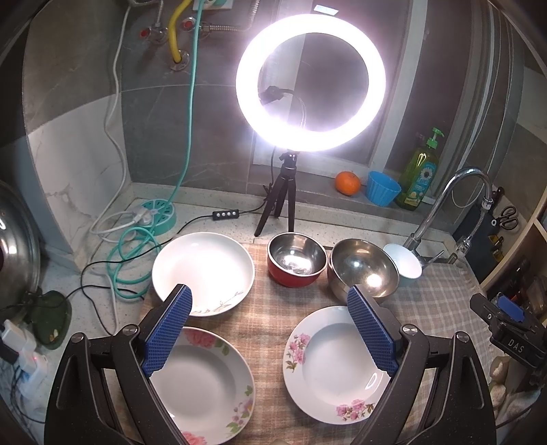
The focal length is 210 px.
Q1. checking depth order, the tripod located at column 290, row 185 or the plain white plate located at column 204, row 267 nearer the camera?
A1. the plain white plate

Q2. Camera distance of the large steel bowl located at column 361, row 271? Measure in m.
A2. 0.393 meters

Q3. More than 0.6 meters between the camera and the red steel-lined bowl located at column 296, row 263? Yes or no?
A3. no

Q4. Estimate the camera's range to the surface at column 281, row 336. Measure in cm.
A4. 30.3 centimeters

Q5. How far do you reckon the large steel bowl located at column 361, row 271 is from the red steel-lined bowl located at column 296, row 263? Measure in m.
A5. 0.137 meters

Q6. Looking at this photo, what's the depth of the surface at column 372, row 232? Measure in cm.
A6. 60.4 centimeters

